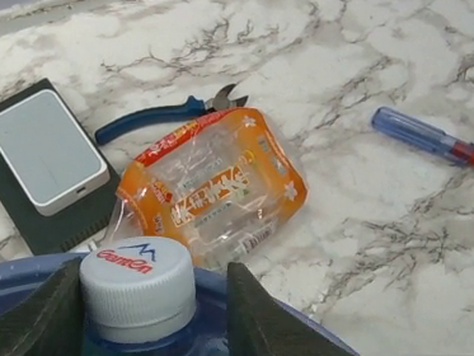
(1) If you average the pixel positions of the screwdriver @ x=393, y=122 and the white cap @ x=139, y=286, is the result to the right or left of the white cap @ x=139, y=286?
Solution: Right
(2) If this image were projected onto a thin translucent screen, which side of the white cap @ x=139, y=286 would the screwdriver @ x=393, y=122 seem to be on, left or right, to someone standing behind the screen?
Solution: Left
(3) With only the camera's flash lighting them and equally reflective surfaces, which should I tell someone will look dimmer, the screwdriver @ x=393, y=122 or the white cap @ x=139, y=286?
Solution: The screwdriver
